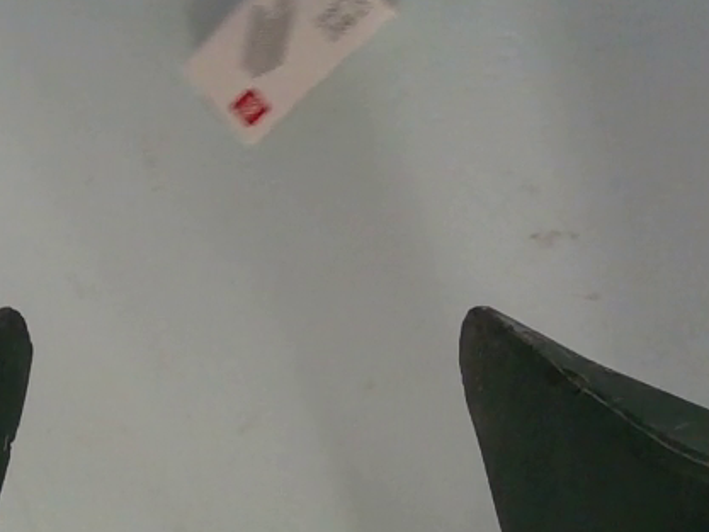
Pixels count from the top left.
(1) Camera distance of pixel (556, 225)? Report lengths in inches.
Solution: 8.6
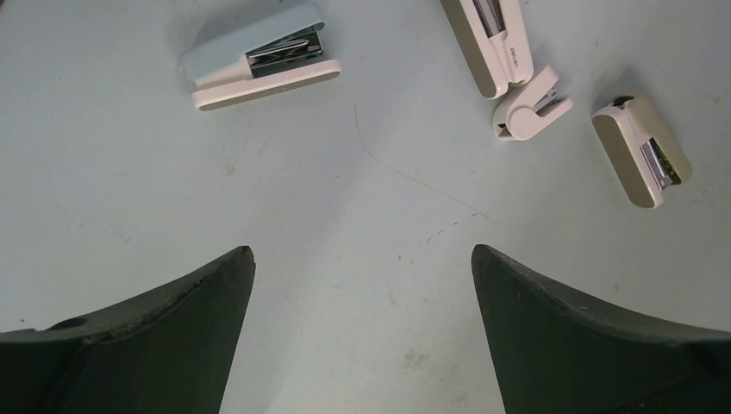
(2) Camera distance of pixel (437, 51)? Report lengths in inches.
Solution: 11.7
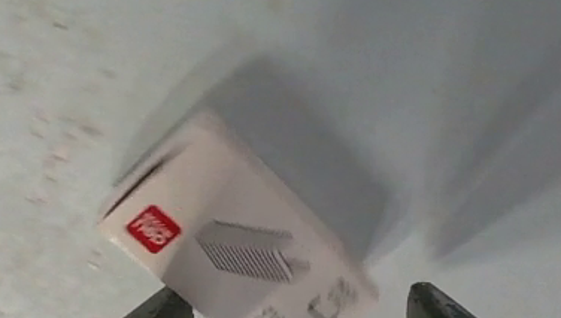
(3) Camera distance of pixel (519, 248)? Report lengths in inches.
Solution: 6.1
